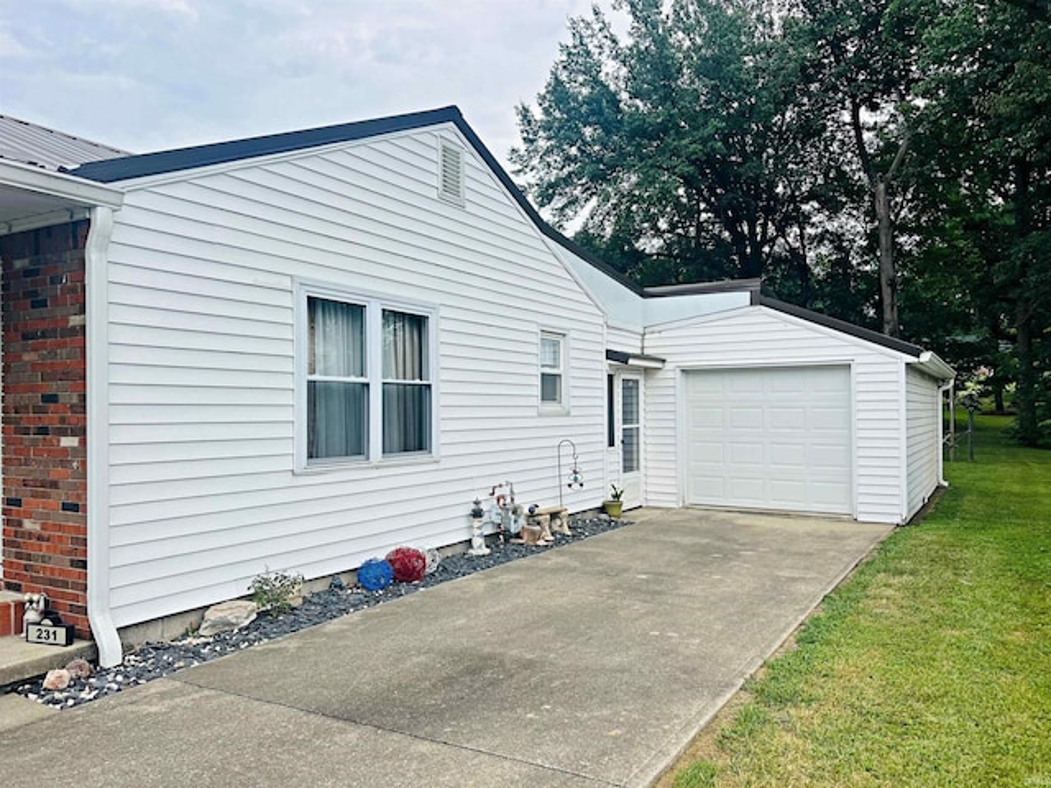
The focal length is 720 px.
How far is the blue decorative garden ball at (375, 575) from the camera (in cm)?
616.4
